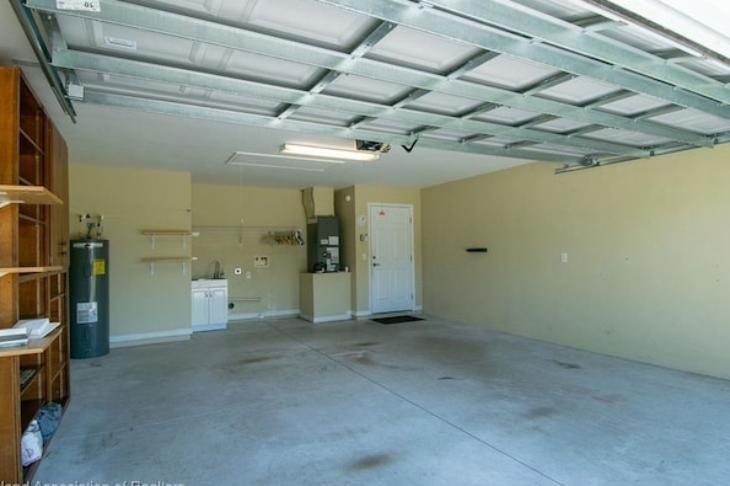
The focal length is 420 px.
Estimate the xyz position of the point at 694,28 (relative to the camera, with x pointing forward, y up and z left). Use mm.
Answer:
(1684, 847, -1305)

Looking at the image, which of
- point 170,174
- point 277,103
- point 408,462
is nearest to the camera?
point 408,462

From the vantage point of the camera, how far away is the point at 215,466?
99.7 inches

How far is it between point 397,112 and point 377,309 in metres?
5.27

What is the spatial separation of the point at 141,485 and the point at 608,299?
5005mm

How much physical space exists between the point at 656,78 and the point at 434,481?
102 inches

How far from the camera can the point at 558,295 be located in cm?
564

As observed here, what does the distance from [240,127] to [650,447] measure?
13.2 feet

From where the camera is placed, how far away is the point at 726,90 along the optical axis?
2677mm

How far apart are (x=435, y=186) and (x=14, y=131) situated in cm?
647

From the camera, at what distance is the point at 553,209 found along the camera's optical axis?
18.6 feet

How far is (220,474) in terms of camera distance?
245 cm

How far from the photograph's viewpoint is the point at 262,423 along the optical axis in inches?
124

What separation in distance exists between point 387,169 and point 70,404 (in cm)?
459

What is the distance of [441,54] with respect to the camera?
8.01ft

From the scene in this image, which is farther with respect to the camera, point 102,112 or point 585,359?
point 585,359

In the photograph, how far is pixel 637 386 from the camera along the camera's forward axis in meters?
3.93

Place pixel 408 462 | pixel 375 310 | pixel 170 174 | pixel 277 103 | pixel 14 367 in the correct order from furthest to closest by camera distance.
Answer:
pixel 375 310
pixel 170 174
pixel 277 103
pixel 408 462
pixel 14 367

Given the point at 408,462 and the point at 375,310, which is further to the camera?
the point at 375,310

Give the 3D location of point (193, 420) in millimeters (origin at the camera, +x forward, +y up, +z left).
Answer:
(3216, -1365, 1325)

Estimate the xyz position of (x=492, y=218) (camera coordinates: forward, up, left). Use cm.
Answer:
(659, 39, -198)

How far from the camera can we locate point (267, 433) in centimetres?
298
